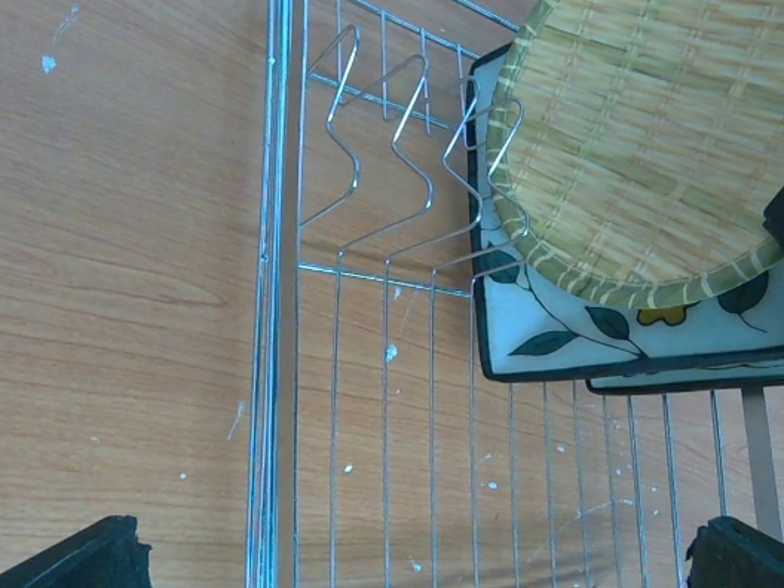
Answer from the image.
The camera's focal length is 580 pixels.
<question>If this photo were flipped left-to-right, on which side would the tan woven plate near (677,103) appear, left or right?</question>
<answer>Left</answer>
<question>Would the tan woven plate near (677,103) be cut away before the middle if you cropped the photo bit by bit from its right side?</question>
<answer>Yes</answer>
